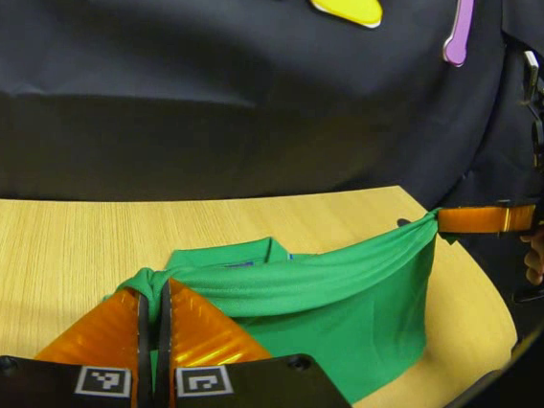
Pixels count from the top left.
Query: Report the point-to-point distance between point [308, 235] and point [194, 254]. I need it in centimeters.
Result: About 17.4 cm.
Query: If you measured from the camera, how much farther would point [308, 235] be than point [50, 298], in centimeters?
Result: About 21.8 cm.
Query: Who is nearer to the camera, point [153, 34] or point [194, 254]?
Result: Point [153, 34].
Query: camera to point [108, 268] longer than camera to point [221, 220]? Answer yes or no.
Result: No.
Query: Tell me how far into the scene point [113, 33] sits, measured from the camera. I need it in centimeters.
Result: About 22.2 cm.
